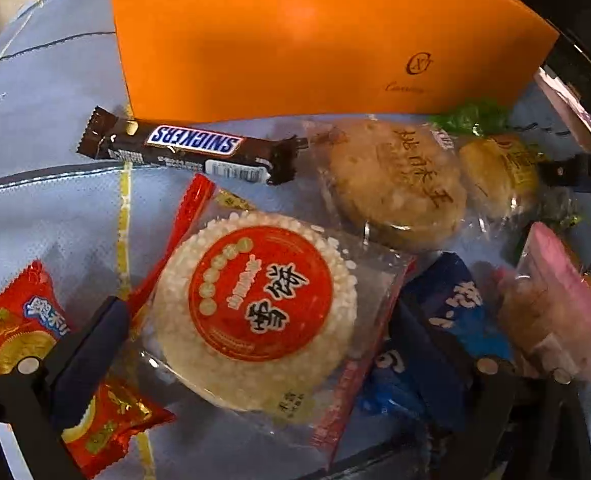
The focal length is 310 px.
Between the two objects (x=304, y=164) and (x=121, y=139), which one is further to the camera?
(x=304, y=164)

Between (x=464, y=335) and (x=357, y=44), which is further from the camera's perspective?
(x=357, y=44)

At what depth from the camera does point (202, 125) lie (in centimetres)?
16.8

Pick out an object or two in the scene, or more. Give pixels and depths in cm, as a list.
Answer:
- orange box [287, 25]: 12.4 cm
- round rice cracker pack [261, 316]: 9.3 cm

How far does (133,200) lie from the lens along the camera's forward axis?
13.6cm

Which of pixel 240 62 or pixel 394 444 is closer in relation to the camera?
pixel 394 444

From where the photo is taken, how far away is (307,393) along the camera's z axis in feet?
0.290

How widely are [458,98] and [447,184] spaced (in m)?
0.105

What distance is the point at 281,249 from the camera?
10.2 centimetres

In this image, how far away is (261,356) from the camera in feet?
0.294

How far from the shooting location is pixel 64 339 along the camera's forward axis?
71 mm

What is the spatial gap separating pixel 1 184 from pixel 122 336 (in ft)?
0.418

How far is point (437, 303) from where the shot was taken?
125 mm

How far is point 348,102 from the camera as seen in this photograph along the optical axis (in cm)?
18.6

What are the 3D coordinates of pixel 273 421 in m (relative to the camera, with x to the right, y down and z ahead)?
(-0.005, 0.056, 0.085)

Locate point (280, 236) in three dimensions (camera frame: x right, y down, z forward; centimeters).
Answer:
(-0.5, -0.1, 10.3)

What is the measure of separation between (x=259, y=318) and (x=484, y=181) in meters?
0.164

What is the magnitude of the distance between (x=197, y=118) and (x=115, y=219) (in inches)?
2.94
